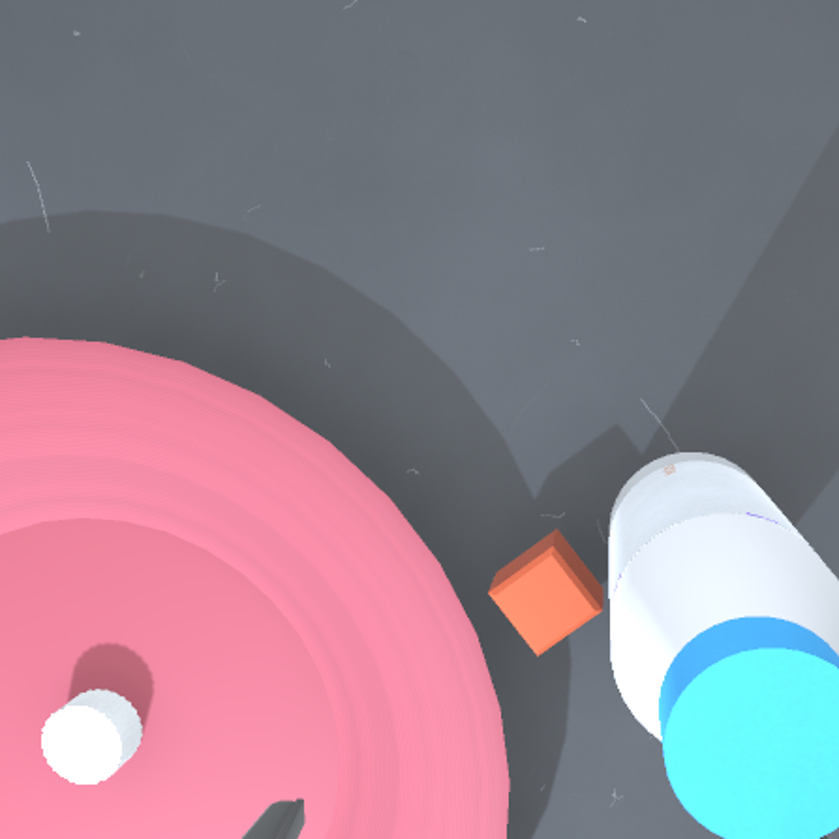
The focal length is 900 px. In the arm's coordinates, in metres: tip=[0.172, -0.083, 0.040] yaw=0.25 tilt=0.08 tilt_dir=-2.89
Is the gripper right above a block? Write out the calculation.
Block: pixel (547, 592)
Where the gripper would land: (560, 636)
Gap right in the image ≈ -0.003 m
Gap up in the image ≈ 0.012 m
Image right, in the arm's axes = (cos(yaw), sin(yaw)) = (cos(0.25), sin(0.25)) = (0.969, 0.247)
Image up, in the arm's axes = (-sin(yaw), cos(yaw)) = (-0.247, 0.969)
Move = gap right * image right + gap up * image up = -0.003 * (0.969, 0.247) + 0.012 * (-0.247, 0.969) = (-0.006, 0.011) m
Target = tip + move = (0.172, -0.083) + (-0.006, 0.011) = (0.166, -0.072) m
Distance to move = sqrt((-0.006)^2 + 0.011^2) = 0.013 m
Lined up (within 0.02 m)? 0.013 < 0.02, so yes
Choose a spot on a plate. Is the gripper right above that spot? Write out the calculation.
Plate: pixel (207, 633)
Where the gripper would land: (560, 636)
Gap right in the image ≈ -0.102 m
Gap up in the image ≈ -0.009 m
Image right, in the arm's axes = (cos(yaw), sin(yaw)) = (cos(0.25), sin(0.25)) = (0.969, 0.247)
Image up, in the arm's axes = (-sin(yaw), cos(yaw)) = (-0.247, 0.969)
Move = gap right * image right + gap up * image up = -0.102 * (0.969, 0.247) + (-0.009) * (-0.247, 0.969) = (-0.097, -0.034) m
Target = tip + move = (0.172, -0.083) + (-0.097, -0.034) = (0.075, -0.117) m
Distance to move = sqrt((-0.097)^2 + (-0.034)^2) = 0.103 m
Lined up (within 0.02 m)? 0.103 >= 0.02, so no
